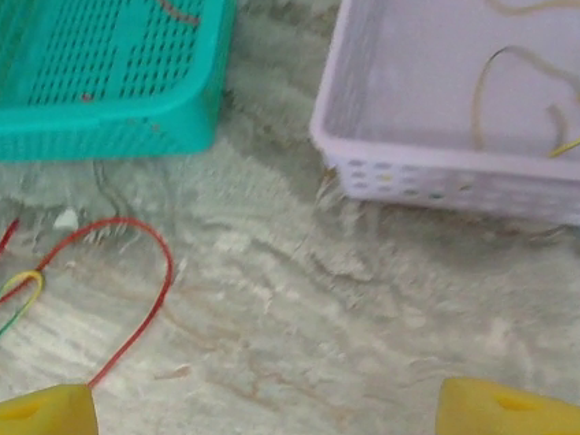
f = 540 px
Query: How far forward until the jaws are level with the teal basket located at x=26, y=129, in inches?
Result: roughly 9.0 inches
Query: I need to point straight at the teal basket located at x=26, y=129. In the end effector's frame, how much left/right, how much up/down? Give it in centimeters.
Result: 13.6 centimeters left and 2.0 centimeters down
